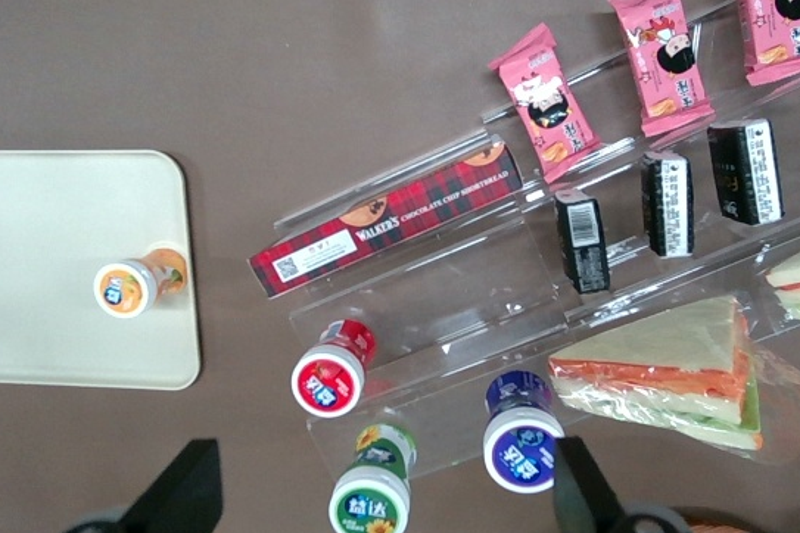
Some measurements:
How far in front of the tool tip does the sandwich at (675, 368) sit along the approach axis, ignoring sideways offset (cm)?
19.0 centimetres

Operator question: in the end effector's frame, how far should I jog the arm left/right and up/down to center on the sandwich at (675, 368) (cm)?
Right: 16.1 centimetres; down: 4.5 centimetres

